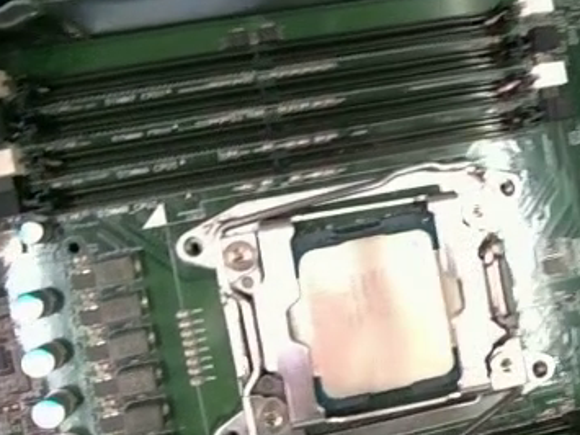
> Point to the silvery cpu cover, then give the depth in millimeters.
(267,342), 183mm
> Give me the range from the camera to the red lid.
Not in frame.
